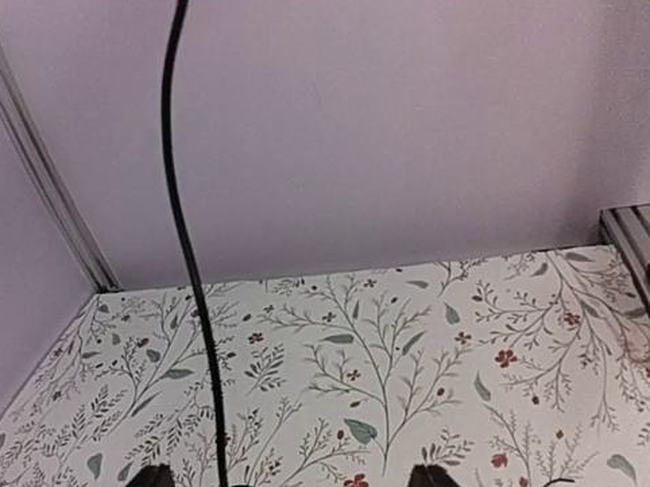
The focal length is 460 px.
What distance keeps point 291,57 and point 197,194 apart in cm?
22.3

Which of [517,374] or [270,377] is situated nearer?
[517,374]

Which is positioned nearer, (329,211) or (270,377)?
(270,377)

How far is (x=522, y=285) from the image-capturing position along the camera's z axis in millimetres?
429

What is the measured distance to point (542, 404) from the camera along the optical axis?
31.2cm

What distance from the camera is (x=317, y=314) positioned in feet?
1.56

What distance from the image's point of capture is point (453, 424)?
1.059ft

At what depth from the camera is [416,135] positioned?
0.49 m

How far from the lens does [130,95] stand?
515 millimetres

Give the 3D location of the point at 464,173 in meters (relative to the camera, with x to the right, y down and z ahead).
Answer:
(0.158, -0.079, 0.500)

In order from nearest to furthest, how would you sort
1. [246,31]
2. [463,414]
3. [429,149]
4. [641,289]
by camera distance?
[463,414], [641,289], [246,31], [429,149]

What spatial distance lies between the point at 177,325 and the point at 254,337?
11.5 centimetres

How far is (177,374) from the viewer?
0.45 m

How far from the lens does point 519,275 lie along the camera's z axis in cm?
44.1

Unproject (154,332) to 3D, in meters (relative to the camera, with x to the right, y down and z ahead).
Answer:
(-0.205, 0.107, 0.520)

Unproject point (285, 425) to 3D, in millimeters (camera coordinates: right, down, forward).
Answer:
(-32, 152, 362)

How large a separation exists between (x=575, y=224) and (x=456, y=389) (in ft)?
0.95

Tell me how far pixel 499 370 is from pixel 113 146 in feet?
1.74

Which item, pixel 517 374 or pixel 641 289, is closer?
pixel 517 374

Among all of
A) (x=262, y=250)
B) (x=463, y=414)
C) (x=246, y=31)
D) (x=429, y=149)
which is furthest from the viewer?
(x=262, y=250)

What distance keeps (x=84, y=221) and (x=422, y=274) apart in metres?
0.51

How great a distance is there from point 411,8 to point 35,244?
58.3 cm

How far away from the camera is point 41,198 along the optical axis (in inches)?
23.41
